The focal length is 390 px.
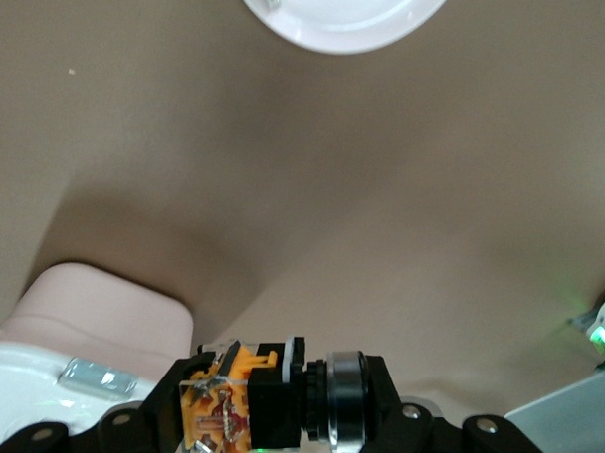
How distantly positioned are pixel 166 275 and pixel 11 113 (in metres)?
0.23

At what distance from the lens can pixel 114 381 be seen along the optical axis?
1.194 feet

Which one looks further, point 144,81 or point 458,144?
point 458,144

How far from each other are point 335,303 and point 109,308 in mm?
281

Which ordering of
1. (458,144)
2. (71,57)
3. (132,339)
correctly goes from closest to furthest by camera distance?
(71,57), (458,144), (132,339)

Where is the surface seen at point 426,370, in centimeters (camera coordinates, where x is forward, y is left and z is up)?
(65.2, -21.2, -24.6)

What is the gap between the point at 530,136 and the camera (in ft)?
1.22

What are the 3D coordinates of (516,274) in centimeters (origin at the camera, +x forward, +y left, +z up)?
(50.2, -28.2, -6.4)

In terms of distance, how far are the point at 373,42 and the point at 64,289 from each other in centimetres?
40.2

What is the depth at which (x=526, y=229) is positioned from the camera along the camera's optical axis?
452mm

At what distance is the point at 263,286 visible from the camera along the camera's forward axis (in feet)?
1.65

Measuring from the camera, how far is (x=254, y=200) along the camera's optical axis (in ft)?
1.36

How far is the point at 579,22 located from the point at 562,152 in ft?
0.41

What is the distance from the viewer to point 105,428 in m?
0.10

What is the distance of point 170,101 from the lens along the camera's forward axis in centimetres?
34.3

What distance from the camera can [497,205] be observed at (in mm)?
426

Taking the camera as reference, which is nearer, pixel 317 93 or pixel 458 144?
pixel 317 93

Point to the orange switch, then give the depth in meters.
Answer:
[273,397], 0.124 meters
